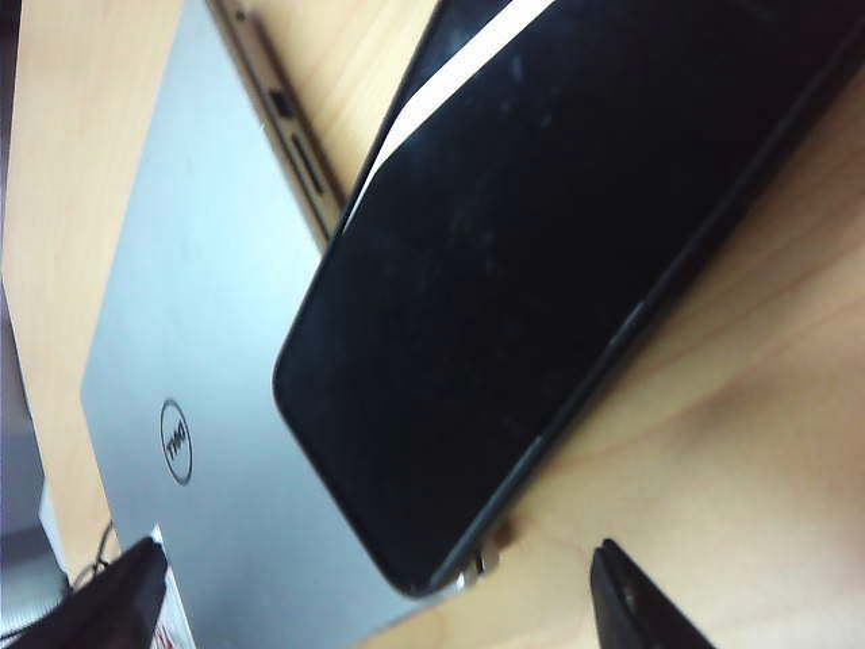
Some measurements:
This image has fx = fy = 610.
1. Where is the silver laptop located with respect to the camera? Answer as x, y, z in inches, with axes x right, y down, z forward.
(-4.2, 2.4, 10.9)
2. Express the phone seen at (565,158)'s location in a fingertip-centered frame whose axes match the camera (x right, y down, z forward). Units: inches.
(1.4, -2.8, 1.2)
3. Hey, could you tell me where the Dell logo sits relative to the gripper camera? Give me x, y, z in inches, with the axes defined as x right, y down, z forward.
(-5.1, 1.9, 11.7)
